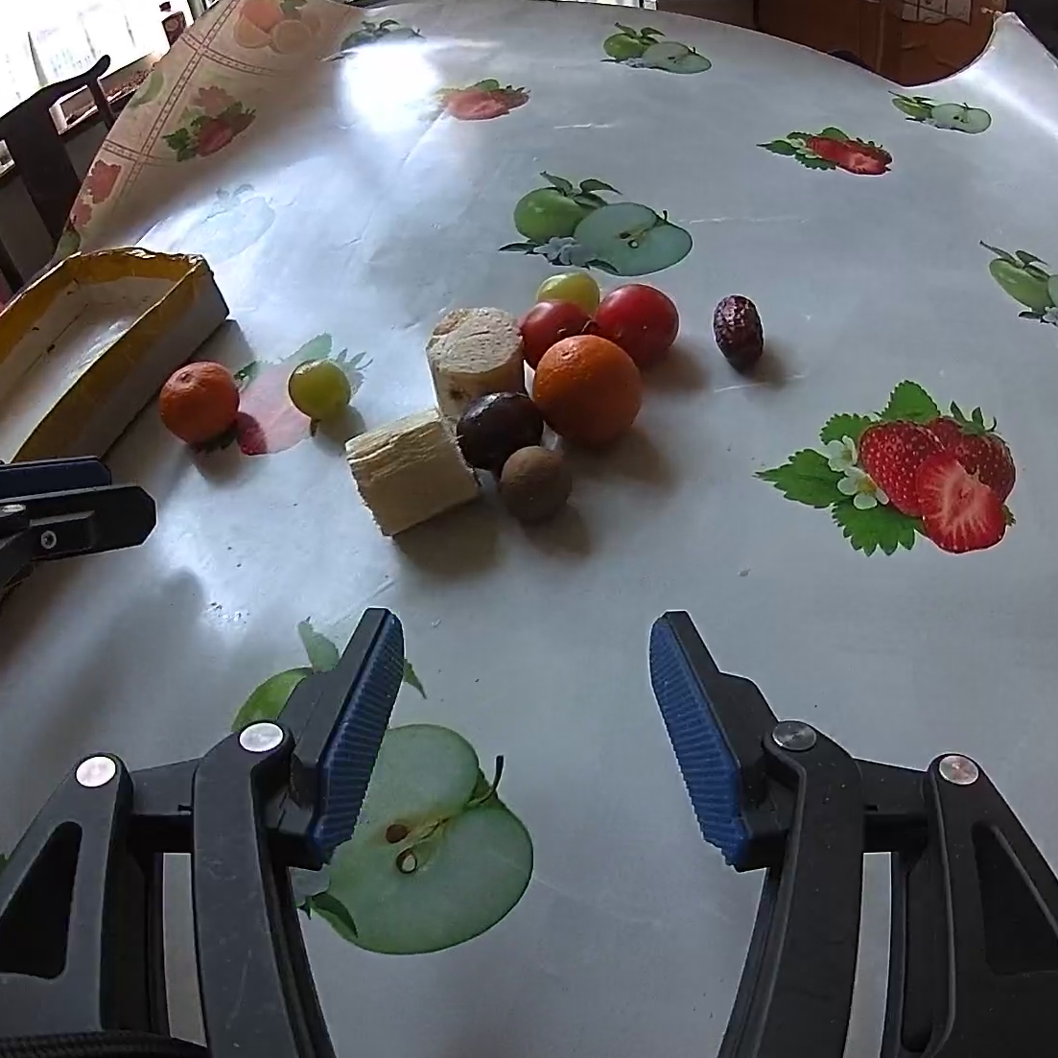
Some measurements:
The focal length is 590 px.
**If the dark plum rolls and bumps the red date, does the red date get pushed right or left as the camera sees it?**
Right

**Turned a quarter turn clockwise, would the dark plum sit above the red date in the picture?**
Yes

